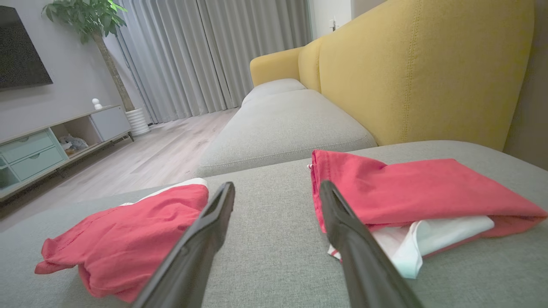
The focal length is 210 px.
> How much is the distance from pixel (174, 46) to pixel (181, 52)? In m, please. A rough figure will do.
Roughly 0.13 meters.
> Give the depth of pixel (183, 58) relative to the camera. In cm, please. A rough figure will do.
Roughly 324 centimeters.
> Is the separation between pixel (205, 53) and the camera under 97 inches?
No.
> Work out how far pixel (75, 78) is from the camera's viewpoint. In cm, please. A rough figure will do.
Roughly 239 centimeters.
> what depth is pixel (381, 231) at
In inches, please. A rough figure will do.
Roughly 8 inches.
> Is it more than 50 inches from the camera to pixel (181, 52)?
Yes.
